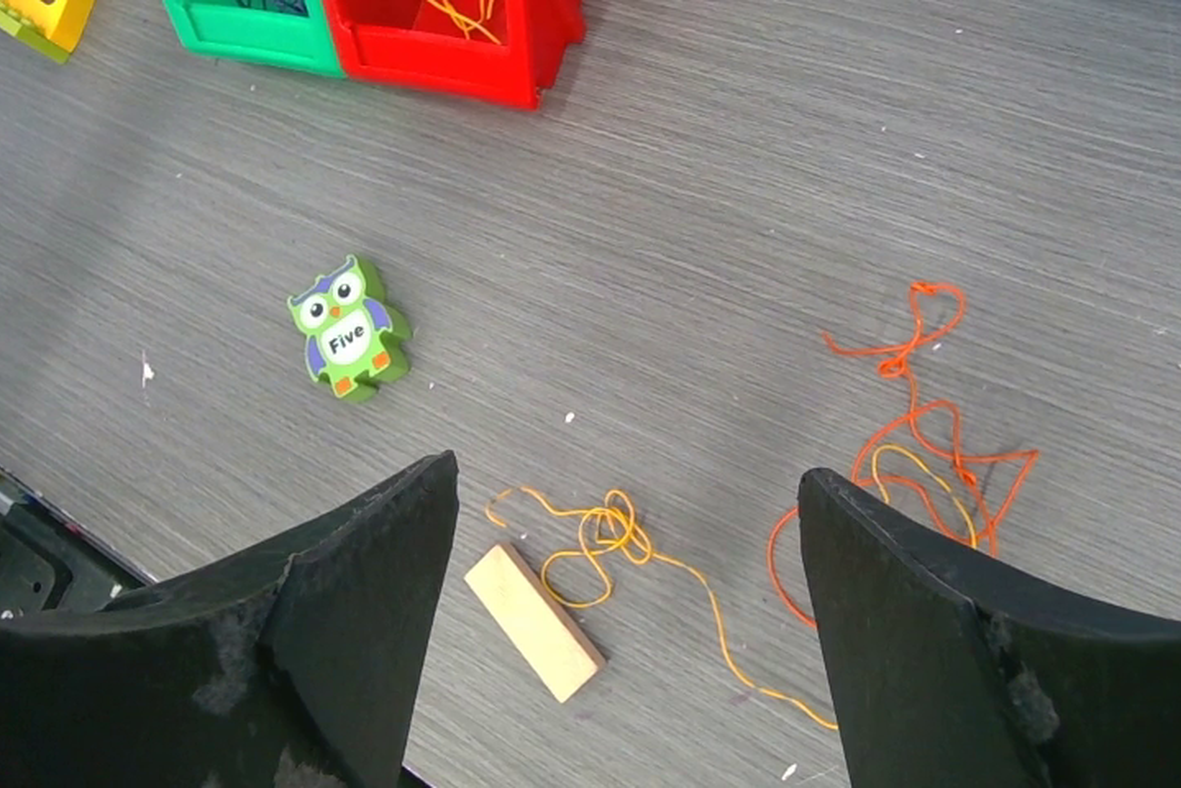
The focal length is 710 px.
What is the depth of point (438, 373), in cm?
37.6
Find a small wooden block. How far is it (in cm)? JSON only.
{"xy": [560, 652], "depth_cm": 32.1}
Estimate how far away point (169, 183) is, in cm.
44.9
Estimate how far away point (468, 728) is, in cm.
34.1
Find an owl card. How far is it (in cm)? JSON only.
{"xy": [356, 329], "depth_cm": 37.2}
